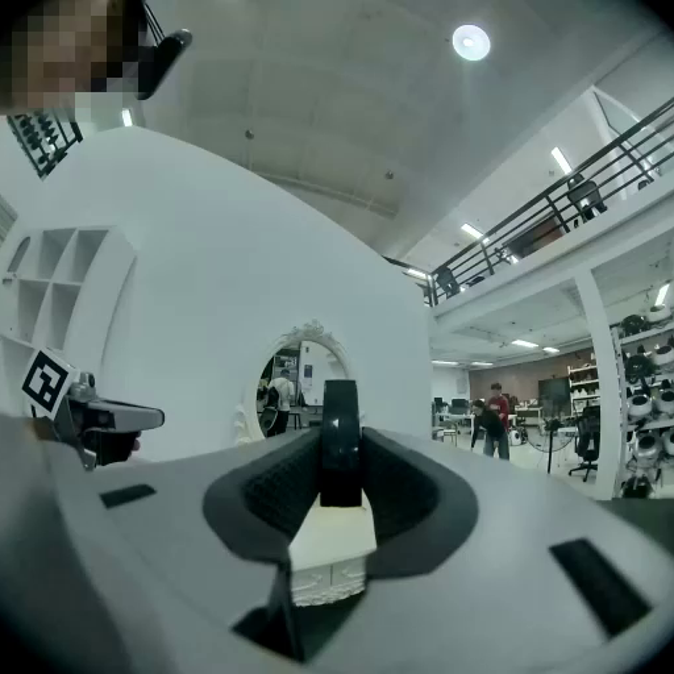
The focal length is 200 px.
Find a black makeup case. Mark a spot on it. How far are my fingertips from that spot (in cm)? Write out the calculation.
Where the fingertips would meet: at (331, 428), depth ≈ 10.7 cm
Black makeup case: at (340, 441), depth ≈ 10.0 cm
Ahead = object depth - fingertip depth = 10.0 - 10.7 = -0.7 cm
Right of the fingertips ≈ 0.5 cm
Down from the fingertips ≈ 0.4 cm
Distance = sqrt(ahead^2 + right^2 + down^2) = sqrt((-0.7)^2 + 0.5^2 + 0.4^2) = 0.9 cm
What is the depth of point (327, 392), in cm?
11.8
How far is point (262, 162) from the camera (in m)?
3.36
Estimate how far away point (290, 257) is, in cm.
105.5
